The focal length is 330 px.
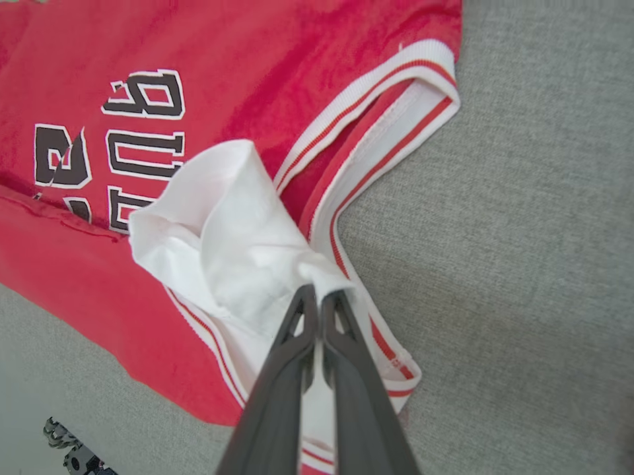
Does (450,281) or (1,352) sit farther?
(1,352)

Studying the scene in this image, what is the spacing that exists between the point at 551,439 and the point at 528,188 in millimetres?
101

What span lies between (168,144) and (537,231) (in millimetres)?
197

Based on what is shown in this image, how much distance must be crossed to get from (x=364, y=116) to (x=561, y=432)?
0.153 m

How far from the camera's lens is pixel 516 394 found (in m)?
0.127

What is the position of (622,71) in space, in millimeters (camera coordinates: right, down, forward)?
(121, -66, 129)

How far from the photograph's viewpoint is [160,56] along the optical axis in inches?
7.87

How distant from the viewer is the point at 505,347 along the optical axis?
0.425ft

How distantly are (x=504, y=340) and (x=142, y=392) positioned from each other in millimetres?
215

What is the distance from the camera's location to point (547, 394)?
0.123 metres

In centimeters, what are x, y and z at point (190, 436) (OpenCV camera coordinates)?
(-7.8, 12.2, 18.8)

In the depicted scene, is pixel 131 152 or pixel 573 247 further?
pixel 131 152

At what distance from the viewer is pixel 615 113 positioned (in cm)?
12.8

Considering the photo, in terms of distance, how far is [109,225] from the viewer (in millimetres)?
212

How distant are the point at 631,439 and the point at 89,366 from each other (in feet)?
1.014

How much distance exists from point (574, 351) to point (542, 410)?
0.027 meters

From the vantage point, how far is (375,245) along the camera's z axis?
154 millimetres

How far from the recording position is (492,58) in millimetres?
148

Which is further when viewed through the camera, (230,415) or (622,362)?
(230,415)

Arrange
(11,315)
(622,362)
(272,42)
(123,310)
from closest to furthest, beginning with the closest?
1. (622,362)
2. (272,42)
3. (123,310)
4. (11,315)

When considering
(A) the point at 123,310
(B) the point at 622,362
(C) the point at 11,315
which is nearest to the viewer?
(B) the point at 622,362

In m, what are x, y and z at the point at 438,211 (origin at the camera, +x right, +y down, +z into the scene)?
(0.054, -0.011, 0.146)

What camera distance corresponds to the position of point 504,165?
0.456 feet
